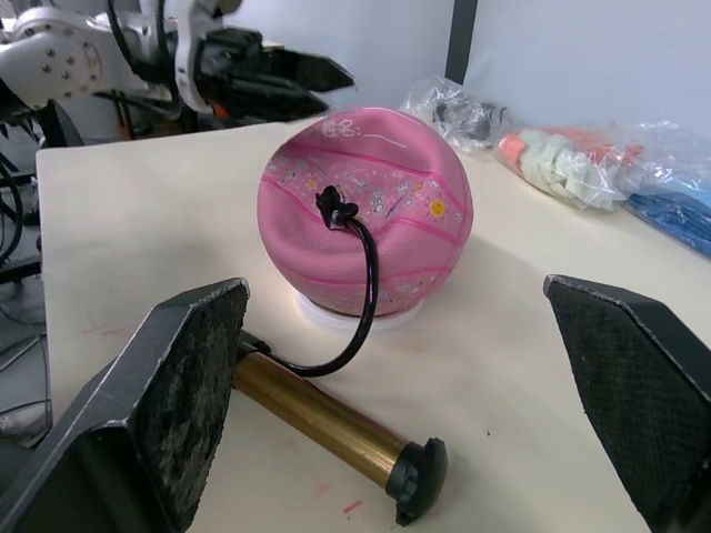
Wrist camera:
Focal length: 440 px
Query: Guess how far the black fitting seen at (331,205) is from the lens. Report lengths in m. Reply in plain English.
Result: 0.311 m, roughly.
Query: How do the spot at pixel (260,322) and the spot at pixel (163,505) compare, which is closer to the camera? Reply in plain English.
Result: That's the spot at pixel (163,505).
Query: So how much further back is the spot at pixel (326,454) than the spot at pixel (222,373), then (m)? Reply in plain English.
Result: 0.175 m, approximately.
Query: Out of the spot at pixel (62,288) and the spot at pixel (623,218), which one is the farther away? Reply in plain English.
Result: The spot at pixel (623,218), it's more distant.
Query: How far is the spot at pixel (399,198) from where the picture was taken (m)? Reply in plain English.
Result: 0.298 m.
